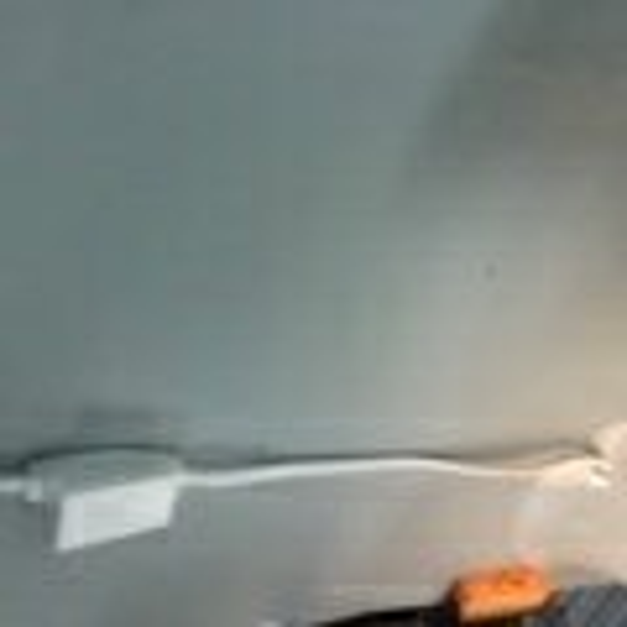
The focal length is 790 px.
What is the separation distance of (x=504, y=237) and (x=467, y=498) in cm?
15.6

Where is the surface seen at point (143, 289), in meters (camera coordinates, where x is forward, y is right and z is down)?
(0.282, -0.070, -0.017)

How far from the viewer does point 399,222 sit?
0.302m

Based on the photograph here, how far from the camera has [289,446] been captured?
1.151 feet

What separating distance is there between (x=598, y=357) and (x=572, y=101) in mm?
137

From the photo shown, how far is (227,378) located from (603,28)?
0.188 m

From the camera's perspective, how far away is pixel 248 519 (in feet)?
1.214

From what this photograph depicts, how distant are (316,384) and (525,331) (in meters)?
0.099

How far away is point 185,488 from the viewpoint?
0.345m

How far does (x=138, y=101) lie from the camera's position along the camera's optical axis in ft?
0.803

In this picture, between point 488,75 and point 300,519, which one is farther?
point 300,519

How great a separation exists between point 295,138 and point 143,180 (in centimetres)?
5.2

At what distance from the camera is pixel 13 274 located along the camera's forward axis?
26.3 cm

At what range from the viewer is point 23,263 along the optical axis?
262 mm

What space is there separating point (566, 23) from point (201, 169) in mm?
133

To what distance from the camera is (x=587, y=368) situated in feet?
1.267

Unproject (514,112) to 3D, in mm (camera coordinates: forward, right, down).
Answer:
(289, 64, -82)

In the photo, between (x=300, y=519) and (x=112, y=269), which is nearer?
(x=112, y=269)

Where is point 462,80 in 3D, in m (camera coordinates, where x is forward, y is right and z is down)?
(0.273, 0.042, -0.088)

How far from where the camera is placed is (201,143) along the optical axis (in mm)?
259
